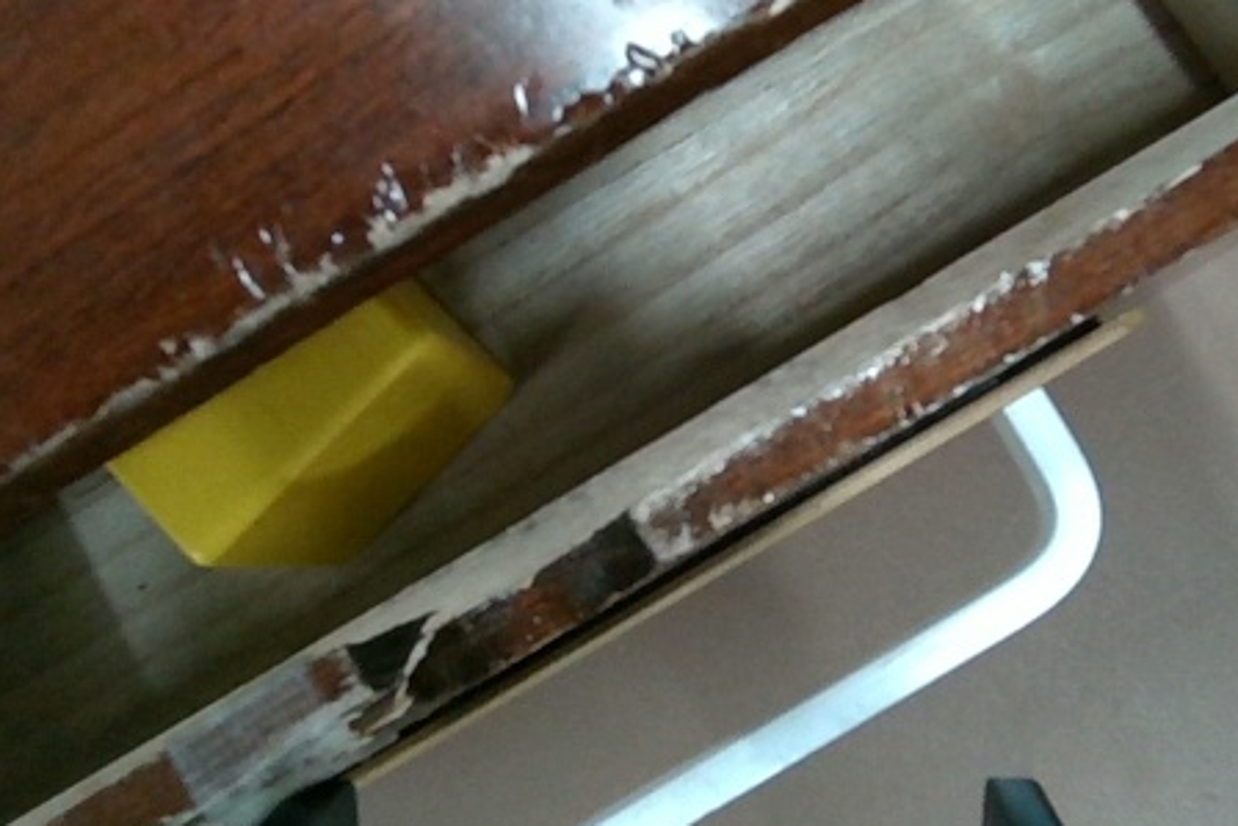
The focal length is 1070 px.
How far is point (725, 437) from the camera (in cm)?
12.6
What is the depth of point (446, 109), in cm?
12.2
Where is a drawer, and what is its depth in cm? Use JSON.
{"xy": [882, 227], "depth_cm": 21.2}
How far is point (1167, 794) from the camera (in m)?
0.305
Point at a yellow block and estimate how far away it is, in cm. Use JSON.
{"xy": [288, 473], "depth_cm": 17.0}
